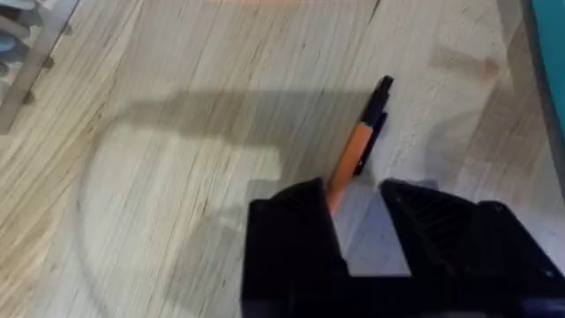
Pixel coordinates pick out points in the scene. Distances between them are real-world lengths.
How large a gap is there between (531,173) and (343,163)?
126 mm

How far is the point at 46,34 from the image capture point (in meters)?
0.191

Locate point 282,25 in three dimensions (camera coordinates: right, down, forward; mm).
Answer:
(2, -87, 203)

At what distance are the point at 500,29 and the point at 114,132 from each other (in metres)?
0.256

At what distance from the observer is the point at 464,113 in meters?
0.209

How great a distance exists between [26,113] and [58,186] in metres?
0.050

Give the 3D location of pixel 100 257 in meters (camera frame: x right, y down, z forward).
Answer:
(-0.114, 0.061, 0.205)

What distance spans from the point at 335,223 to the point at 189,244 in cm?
9.5

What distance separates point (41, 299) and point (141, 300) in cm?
6.3

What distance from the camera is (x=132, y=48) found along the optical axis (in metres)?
0.201

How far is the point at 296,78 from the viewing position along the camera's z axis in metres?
0.205

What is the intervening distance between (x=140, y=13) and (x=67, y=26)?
0.151 ft

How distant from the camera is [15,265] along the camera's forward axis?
0.667 ft

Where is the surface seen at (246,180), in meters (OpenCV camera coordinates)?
(-0.021, 0.012, 0.206)

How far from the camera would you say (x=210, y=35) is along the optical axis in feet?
0.664

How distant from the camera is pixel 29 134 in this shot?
7.92 inches

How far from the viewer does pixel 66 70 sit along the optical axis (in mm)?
201

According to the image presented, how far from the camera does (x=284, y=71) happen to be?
20.4 cm
